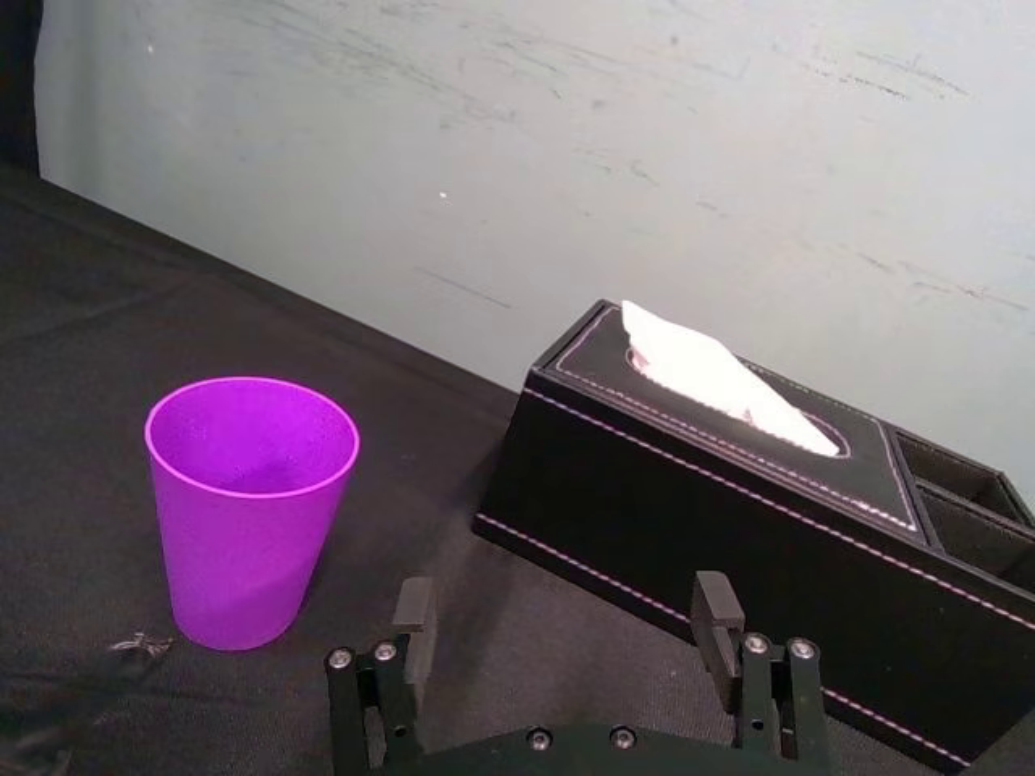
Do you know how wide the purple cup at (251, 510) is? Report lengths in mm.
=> I'd say 55 mm.
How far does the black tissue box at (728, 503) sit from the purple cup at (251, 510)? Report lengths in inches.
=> roughly 7.1 in
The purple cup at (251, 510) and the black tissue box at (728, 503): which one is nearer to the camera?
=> The purple cup is nearer the lens.
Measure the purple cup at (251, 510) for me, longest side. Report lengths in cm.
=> Approximately 9.5 cm.
